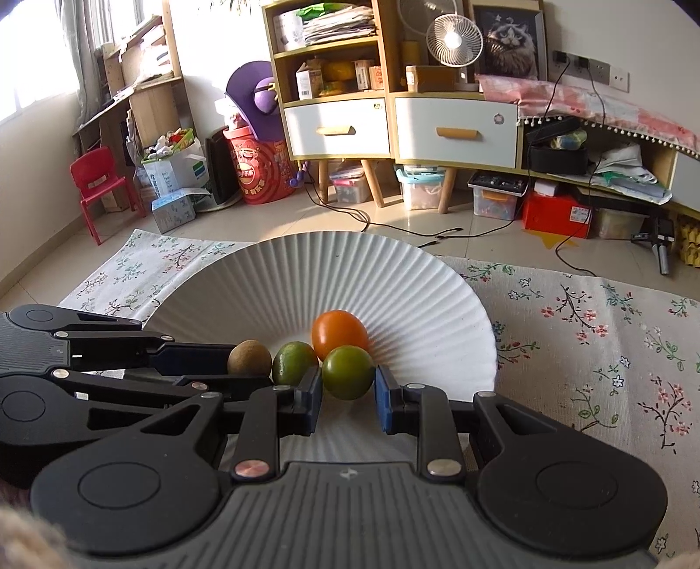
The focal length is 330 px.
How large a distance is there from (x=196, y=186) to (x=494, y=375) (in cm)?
158.8

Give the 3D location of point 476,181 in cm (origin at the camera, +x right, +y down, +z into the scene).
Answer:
(39.2, -35.4, 89.1)

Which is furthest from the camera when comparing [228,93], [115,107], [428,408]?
[115,107]

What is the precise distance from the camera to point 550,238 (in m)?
0.835

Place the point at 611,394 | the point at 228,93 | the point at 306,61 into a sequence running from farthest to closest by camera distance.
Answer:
1. the point at 228,93
2. the point at 306,61
3. the point at 611,394

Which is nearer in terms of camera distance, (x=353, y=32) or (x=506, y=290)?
(x=506, y=290)

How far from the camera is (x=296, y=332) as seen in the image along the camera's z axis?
212 millimetres

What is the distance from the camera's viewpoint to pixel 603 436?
122 millimetres

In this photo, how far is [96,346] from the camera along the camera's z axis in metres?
0.122

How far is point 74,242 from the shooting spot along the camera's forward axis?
1.510m

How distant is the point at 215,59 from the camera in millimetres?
1138

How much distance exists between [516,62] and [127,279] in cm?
118.4

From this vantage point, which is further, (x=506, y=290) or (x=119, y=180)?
(x=119, y=180)

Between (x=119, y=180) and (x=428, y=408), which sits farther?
(x=119, y=180)

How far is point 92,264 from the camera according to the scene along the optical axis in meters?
1.173

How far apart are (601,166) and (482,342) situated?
929mm

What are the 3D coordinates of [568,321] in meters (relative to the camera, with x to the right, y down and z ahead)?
(0.153, 0.016, 0.188)

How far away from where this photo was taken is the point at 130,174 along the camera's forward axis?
4.764 ft

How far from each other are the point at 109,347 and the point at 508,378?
215mm

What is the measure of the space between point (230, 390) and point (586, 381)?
7.73 inches

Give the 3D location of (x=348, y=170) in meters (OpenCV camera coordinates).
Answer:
(0.004, -0.442, 1.077)

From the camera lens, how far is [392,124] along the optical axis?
85.6 cm

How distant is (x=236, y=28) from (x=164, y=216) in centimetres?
91.3
